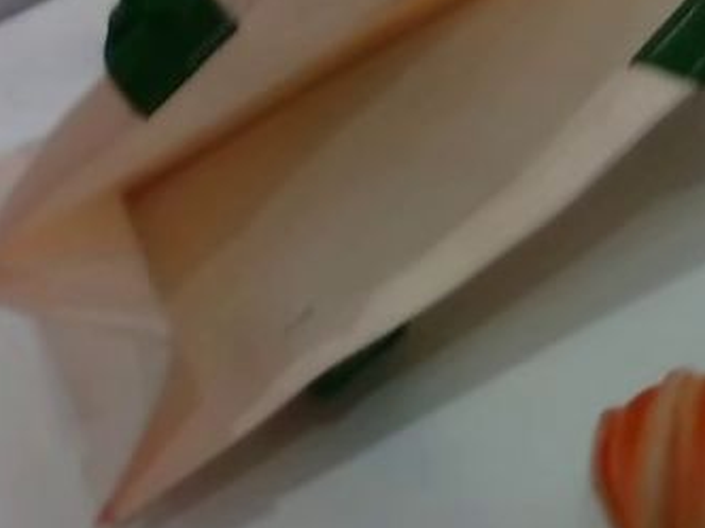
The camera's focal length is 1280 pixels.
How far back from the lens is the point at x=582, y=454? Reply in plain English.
The distance from the camera to the point at x=582, y=454 is 0.342 m.
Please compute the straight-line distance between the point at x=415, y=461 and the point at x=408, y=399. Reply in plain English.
The point at x=415, y=461 and the point at x=408, y=399 sit about 0.029 m from each other.
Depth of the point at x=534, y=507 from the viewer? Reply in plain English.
From the look of it, the point at x=534, y=507 is 0.332 m from the camera.
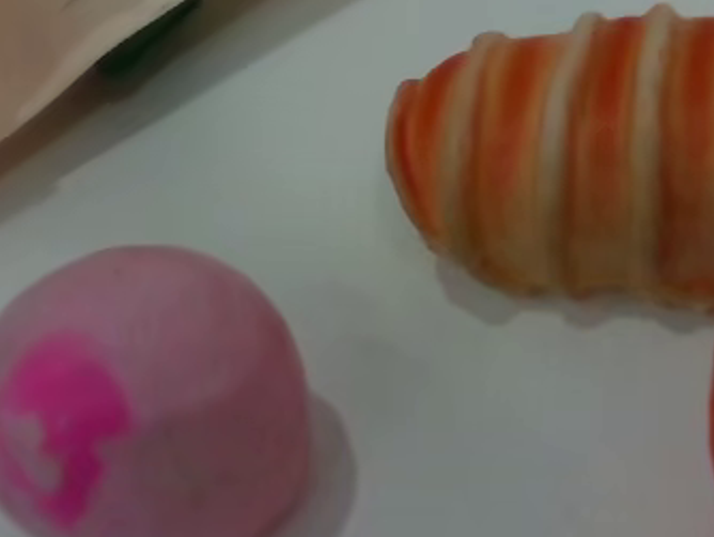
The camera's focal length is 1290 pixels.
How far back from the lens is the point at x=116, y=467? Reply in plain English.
The distance from the camera to the point at x=116, y=467 is 0.216 m.
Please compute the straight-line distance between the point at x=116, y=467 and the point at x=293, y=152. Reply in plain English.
The point at x=116, y=467 and the point at x=293, y=152 sit about 0.124 m from each other.
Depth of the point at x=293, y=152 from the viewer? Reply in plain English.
From the look of it, the point at x=293, y=152 is 0.320 m from the camera.
